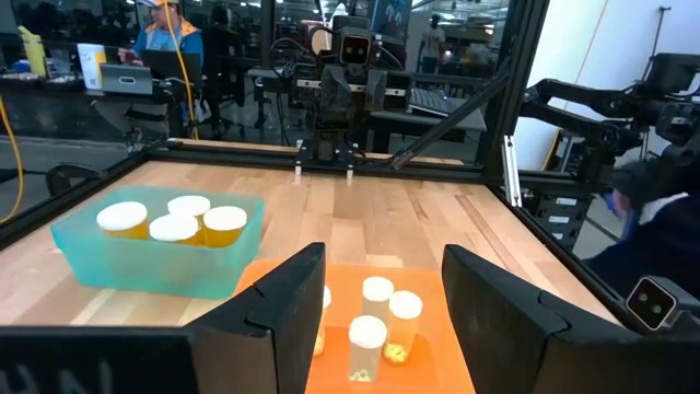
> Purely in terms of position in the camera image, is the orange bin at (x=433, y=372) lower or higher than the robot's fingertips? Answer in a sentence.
The orange bin at (x=433, y=372) is lower in the camera image.
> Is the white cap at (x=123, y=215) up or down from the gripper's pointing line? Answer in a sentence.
In the tool frame, the vertical direction toward the white cap at (x=123, y=215) is down.
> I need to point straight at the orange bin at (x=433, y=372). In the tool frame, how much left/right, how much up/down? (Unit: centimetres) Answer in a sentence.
To center the orange bin at (x=433, y=372) on the tool axis, the gripper moves 6.1 centimeters right and 19.4 centimeters down.
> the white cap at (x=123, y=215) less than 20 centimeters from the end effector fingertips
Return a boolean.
False
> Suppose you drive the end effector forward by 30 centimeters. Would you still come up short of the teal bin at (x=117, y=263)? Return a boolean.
False
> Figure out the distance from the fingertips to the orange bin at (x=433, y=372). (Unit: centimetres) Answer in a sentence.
The orange bin at (x=433, y=372) is located 25.0 centimeters from the end effector's fingertips.
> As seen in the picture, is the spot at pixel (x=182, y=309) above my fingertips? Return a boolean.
False.
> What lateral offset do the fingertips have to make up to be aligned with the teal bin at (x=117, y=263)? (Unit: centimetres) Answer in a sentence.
For the fingers to line up with the teal bin at (x=117, y=263), the hand should shift 24.8 centimeters left.
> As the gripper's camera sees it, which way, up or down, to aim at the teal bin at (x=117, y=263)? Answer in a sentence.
As shown by the wrist cam, the gripper reaches the teal bin at (x=117, y=263) in aim by moving down.
